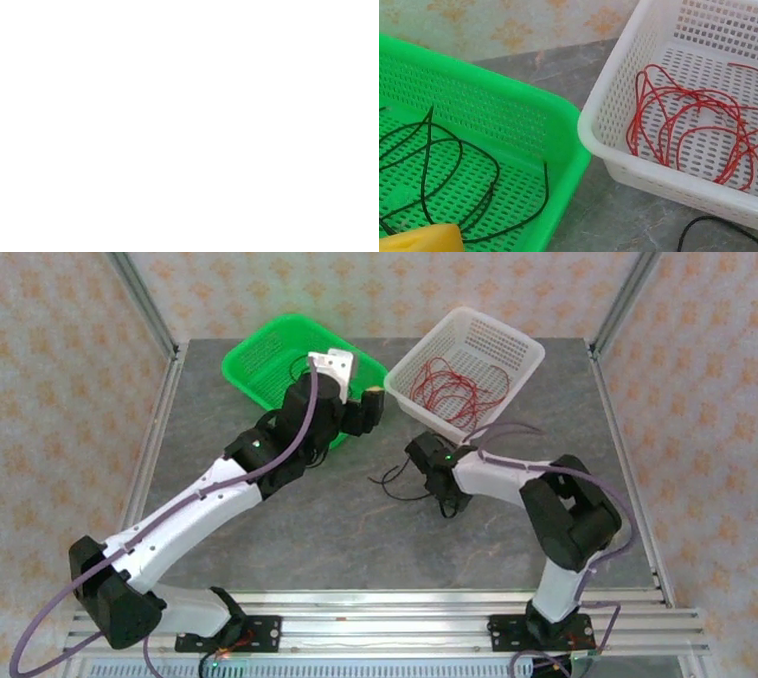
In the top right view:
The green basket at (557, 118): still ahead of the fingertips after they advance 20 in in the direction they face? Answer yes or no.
no

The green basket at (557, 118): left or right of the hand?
left

